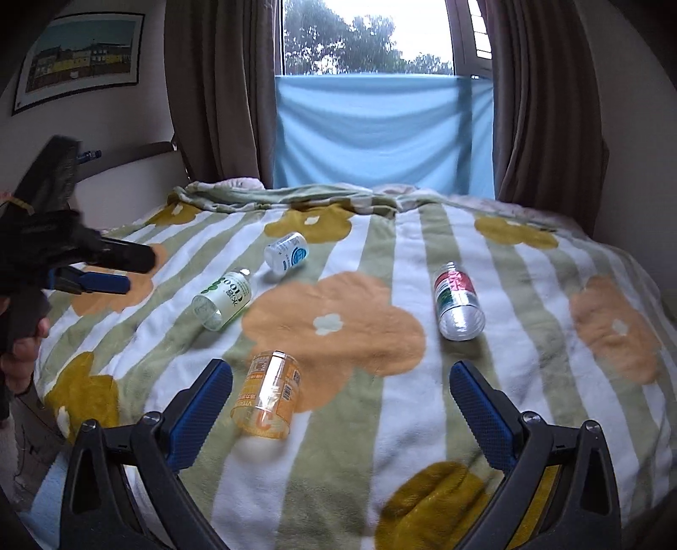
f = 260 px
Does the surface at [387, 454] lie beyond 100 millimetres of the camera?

yes

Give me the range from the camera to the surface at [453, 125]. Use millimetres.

925 millimetres

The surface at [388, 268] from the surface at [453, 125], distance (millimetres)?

929 millimetres

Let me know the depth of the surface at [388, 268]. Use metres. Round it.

0.48 metres

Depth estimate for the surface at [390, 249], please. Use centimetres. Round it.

54 centimetres

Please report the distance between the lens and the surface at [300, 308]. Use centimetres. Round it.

40 centimetres

